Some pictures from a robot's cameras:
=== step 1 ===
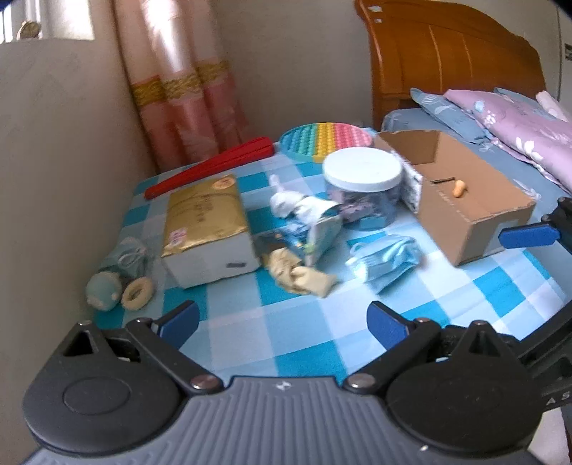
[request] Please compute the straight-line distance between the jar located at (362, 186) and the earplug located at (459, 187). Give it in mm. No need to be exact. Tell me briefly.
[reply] Roughly 196 mm.
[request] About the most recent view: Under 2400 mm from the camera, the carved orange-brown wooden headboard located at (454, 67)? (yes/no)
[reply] Yes.
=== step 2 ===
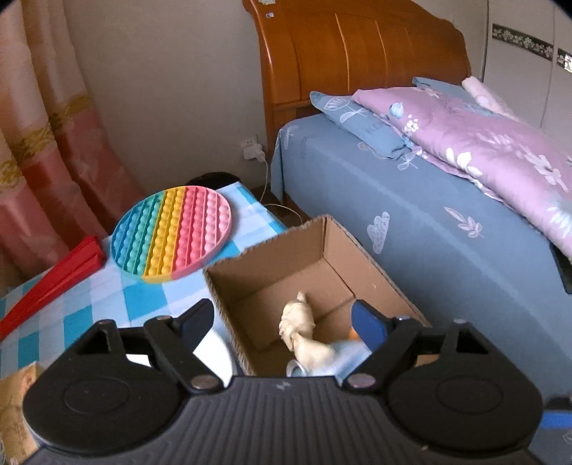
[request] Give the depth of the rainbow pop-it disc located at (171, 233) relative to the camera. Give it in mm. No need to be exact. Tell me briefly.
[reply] About 372 mm.
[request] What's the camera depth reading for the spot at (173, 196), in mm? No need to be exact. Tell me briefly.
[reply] Somewhere near 431 mm.
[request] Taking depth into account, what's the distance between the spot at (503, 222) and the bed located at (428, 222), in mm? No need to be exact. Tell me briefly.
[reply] The distance is about 244 mm.
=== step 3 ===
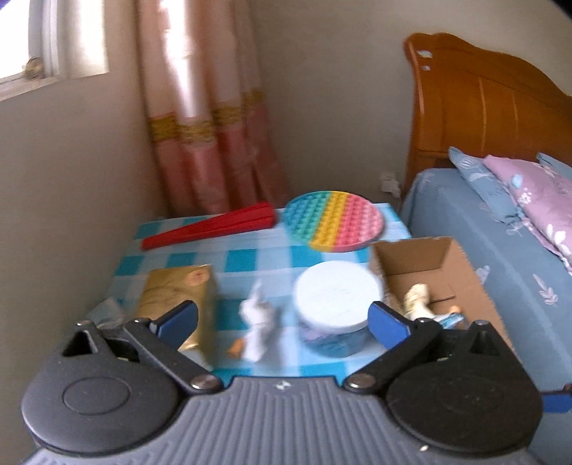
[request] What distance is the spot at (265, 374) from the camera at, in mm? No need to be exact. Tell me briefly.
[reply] Somewhere near 290 mm.
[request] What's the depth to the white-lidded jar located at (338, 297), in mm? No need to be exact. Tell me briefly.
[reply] About 289 mm from the camera.
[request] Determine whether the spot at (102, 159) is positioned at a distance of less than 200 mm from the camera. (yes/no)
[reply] No.
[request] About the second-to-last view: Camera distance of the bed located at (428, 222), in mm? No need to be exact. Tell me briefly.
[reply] 554 mm.
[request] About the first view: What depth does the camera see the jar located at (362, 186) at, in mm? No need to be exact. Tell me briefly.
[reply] Maybe 288 mm.
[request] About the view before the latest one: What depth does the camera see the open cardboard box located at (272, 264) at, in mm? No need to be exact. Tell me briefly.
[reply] The depth is 279 mm.
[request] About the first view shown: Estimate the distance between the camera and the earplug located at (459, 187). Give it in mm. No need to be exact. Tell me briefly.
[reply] Approximately 345 mm.
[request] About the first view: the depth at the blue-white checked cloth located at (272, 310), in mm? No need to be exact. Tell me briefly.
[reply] It's roughly 263 mm from the lens.
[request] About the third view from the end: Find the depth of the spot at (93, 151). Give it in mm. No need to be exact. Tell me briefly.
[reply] The spot at (93, 151) sits about 355 mm away.
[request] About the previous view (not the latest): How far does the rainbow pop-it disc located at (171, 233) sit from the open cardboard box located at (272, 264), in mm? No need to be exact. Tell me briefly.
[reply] roughly 184 mm
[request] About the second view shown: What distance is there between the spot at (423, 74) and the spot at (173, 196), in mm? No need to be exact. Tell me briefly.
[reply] 1532 mm
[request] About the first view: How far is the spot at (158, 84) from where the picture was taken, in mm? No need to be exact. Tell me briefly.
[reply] 544 mm.
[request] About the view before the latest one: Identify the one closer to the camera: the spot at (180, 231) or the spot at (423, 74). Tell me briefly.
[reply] The spot at (180, 231) is nearer the lens.
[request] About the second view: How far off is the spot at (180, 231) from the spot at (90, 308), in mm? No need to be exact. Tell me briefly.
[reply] They're about 178 mm apart.
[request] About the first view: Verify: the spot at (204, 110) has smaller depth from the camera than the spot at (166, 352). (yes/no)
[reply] No.
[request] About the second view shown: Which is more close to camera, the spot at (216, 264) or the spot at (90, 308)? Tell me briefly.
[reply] I'd say the spot at (216, 264).
